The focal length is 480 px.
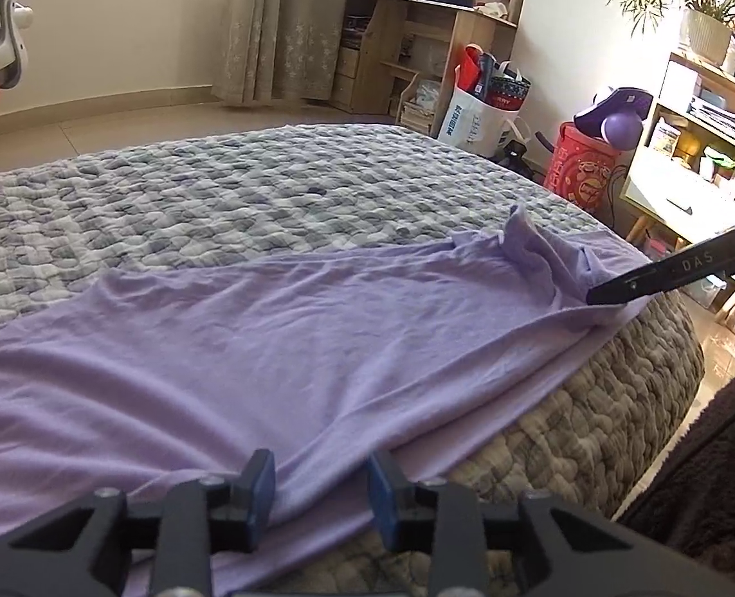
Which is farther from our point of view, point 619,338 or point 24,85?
point 24,85

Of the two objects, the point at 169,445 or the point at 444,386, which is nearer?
the point at 169,445

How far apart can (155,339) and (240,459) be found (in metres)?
0.080

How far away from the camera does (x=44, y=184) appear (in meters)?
0.340

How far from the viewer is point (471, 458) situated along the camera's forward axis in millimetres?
187

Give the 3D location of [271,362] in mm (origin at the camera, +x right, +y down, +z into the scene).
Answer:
(-43, 29, 212)

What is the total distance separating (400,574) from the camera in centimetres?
14.4

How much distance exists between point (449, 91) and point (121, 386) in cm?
213.5

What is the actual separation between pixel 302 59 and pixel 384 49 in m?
0.472

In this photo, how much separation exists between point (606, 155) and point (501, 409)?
1.760 meters

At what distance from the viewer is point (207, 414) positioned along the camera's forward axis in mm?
178

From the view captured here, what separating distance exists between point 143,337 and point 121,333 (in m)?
0.012

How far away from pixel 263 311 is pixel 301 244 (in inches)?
3.38

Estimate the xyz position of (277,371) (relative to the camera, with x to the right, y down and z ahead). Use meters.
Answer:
(-0.040, 0.032, 0.208)

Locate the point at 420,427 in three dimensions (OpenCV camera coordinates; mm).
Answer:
(22, 51, 188)

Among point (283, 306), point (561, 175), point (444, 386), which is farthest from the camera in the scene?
point (561, 175)

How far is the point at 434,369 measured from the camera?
8.64 inches

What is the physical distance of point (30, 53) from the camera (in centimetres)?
154.0

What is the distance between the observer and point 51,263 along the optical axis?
254 mm

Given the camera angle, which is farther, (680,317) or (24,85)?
(24,85)

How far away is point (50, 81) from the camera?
1.677 m

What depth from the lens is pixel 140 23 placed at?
1827 millimetres

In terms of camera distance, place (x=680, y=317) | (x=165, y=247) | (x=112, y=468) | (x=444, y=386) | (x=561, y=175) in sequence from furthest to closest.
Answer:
(x=561, y=175)
(x=680, y=317)
(x=165, y=247)
(x=444, y=386)
(x=112, y=468)
